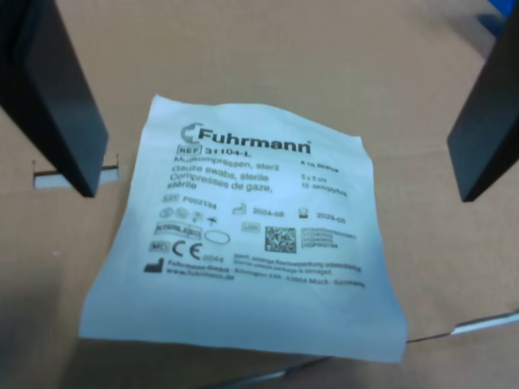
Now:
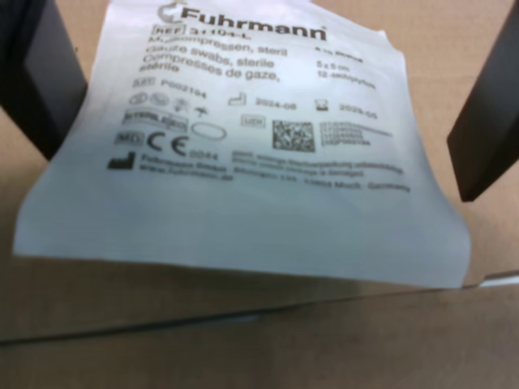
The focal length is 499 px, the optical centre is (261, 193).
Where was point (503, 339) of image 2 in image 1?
[472, 375]
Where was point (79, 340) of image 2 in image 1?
out of view
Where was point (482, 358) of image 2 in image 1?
out of view
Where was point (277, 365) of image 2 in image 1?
out of view
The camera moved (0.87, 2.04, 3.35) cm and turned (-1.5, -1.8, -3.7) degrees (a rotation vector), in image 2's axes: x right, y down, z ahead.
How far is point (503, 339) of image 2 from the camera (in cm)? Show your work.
Same point in image 1: (472, 375)
Lens distortion: small
With the camera's turn undone = (472, 375) rotated by (1.5, 1.8, 3.7) degrees = (477, 376)
Parallax in y = 376 - 339 = 37 px
Pixels from centre = 376 - 193 = 183 px
Depth = (focal length * move down - pixels from centre * move ahead) / parallax = (499 * 2.04 - 183 * 3.35) / 37 = (1017.96 - 613.05) / 37 = 404.91 / 37 = 10.9 cm
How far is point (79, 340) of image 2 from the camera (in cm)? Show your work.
Same point in image 1: out of view, so can't triangulate
Estimated depth ~ 9.5 cm
